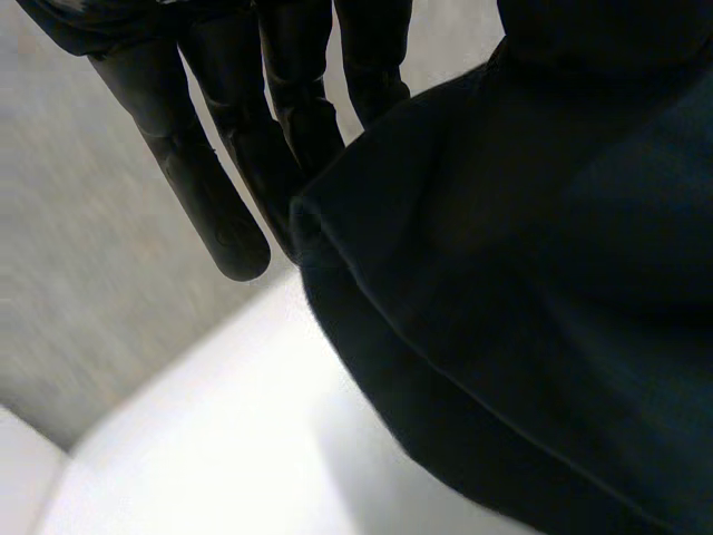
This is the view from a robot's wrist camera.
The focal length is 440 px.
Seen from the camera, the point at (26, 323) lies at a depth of 0.547 m.
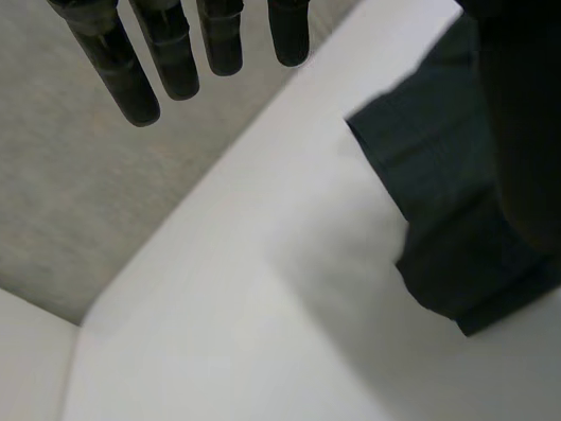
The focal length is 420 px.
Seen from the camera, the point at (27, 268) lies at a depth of 0.587 m.
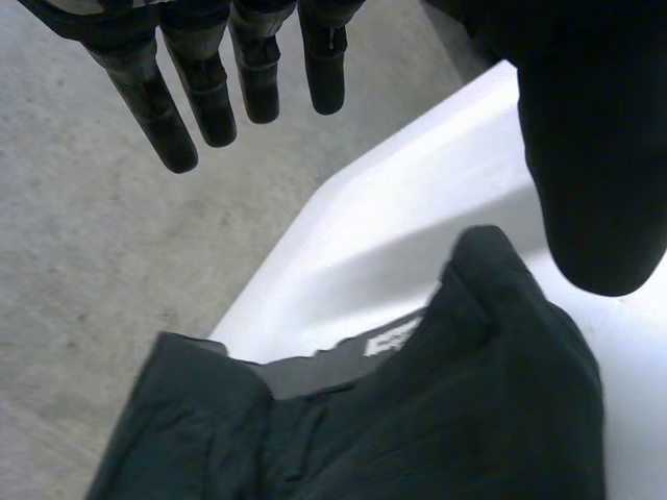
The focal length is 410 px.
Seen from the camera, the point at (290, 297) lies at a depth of 0.518 m.
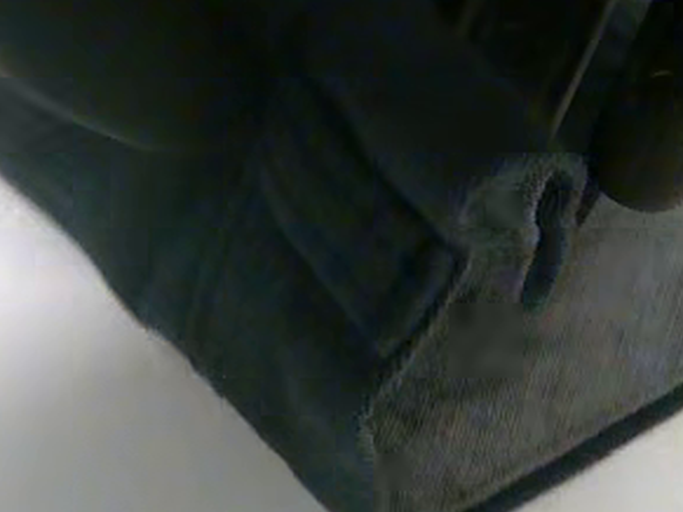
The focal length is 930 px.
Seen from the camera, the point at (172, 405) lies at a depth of 0.140 m.
